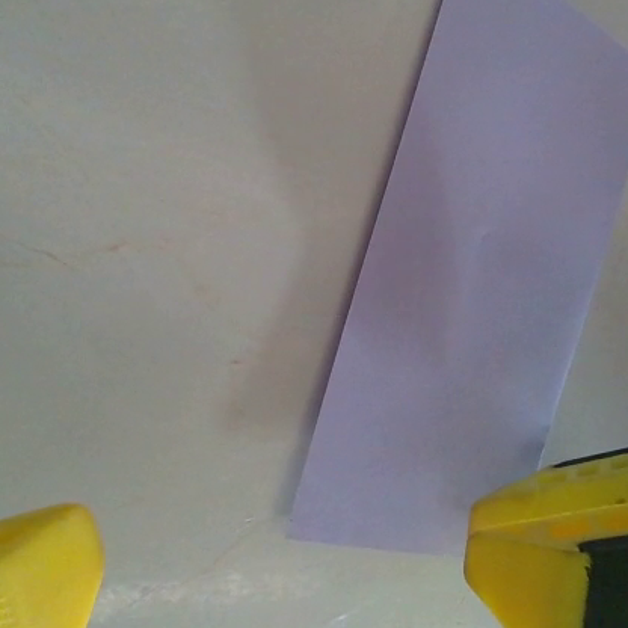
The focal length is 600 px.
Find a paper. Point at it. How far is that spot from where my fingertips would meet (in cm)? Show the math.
Where the fingertips would meet: at (382, 534), depth: about 9.4 cm
Paper: at (503, 193), depth: about 21.1 cm
Forward = object depth - fingertip depth = 21.1 - 9.4 = 11.7 cm
Right of the fingertips: about 4.5 cm
Down from the fingertips: about -7.7 cm
Distance = sqrt(forward^2 + right^2 + down^2) = sqrt(11.7^2 + 4.5^2 + (-7.7)^2) = 14.7 cm
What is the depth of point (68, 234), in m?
0.134
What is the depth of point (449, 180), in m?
0.196
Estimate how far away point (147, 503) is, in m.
0.150
